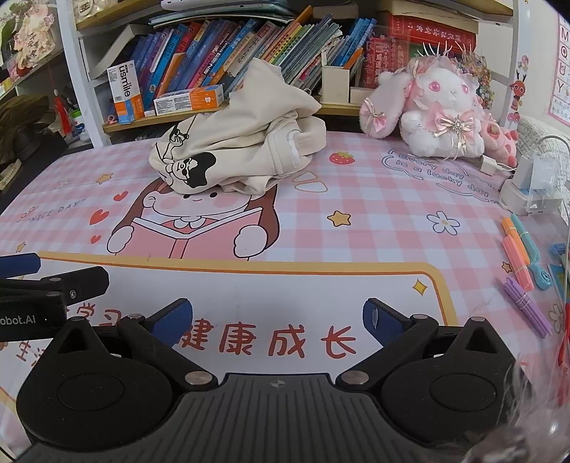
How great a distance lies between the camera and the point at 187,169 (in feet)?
0.973

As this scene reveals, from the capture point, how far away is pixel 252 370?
0.169 metres

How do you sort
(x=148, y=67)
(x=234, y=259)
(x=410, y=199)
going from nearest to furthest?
(x=234, y=259)
(x=410, y=199)
(x=148, y=67)

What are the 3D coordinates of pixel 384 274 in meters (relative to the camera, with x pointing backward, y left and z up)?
(-0.222, -0.097, -0.033)

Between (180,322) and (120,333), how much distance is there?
39 mm

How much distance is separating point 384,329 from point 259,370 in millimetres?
102

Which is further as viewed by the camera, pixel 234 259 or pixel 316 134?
pixel 316 134

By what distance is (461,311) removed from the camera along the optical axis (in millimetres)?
184

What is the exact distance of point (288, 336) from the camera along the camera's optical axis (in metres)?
0.188

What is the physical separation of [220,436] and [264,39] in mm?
590

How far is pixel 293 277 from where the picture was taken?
22.6 cm

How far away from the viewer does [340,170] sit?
34.9 cm

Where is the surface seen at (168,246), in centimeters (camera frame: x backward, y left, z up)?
(-26.1, 11.1, -1.0)

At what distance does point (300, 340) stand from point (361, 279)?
0.077m

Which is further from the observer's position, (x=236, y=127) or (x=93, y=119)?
(x=93, y=119)

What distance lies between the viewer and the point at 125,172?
40.0cm

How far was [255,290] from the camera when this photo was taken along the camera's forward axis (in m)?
0.219

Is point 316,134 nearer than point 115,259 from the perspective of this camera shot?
No

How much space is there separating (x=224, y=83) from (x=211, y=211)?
1.220ft

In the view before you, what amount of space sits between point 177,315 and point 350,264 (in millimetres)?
166

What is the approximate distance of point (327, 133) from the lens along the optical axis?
17.38 inches

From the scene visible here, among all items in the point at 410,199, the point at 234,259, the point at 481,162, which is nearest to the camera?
the point at 234,259

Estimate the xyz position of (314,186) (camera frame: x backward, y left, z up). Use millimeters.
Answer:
(-323, -48, 62)
